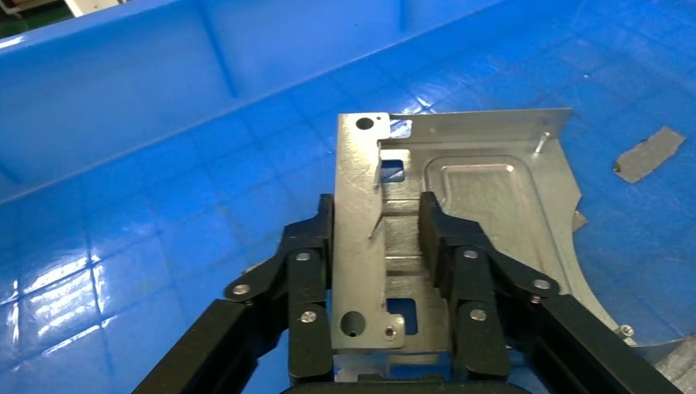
Looking at this photo, what's the depth of the spot at [143, 232]?
Options: 170mm | 119mm | 243mm | 348mm
243mm
How far is it from the spot at [626, 260] over to the spot at [76, 198]?
Options: 350mm | 186mm | 99mm
350mm
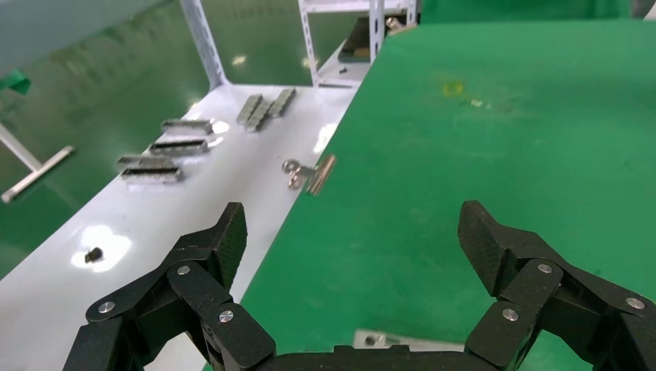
Looking at this photo, what's the depth of the spot at [66, 290]?
Options: 521mm | 795mm
521mm
How far is it from the spot at [66, 290] over to the spot at [622, 118]?
Options: 847mm | 1584mm
847mm
